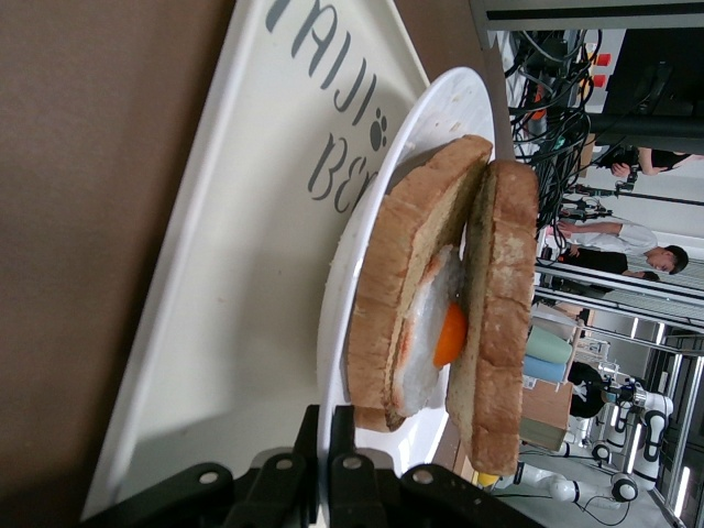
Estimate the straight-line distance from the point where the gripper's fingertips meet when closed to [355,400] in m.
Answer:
0.015

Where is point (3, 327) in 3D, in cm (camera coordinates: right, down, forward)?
(-6.8, 1.1, 8.2)

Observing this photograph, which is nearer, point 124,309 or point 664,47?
point 124,309

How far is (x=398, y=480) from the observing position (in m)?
0.110

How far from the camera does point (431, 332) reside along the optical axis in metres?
0.185

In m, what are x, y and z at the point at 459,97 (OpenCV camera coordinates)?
(0.047, -0.077, 0.191)

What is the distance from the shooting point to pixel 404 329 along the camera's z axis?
0.167 m

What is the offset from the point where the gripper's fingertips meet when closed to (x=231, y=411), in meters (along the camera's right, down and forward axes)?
(-0.033, -0.012, -0.014)

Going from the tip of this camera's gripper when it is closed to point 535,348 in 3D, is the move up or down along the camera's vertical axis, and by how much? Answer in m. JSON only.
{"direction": "down", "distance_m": 0.143}

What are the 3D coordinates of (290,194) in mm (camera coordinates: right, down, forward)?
(-23, -27, 155)

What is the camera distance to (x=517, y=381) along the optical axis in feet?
0.563

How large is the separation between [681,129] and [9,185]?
1.023 metres

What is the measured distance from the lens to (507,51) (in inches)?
17.26

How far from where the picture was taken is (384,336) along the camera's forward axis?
0.154 meters

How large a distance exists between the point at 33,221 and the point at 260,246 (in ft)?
0.229

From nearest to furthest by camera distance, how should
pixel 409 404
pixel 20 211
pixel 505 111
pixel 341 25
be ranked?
pixel 20 211, pixel 341 25, pixel 409 404, pixel 505 111

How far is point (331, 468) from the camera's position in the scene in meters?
0.116

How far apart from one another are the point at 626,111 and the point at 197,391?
1016mm

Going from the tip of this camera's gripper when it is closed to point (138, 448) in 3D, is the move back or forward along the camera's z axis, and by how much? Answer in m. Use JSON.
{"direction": "back", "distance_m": 0.048}

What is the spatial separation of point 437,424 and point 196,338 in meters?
0.175

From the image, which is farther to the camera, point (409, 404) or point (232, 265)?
point (409, 404)

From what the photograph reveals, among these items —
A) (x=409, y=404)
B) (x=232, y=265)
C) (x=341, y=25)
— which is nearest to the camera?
(x=232, y=265)

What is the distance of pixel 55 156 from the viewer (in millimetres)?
84

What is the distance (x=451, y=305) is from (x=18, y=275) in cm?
16.3

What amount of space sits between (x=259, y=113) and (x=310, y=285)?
0.075 meters

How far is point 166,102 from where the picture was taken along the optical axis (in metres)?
0.104

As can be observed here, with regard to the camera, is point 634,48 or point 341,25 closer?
point 341,25
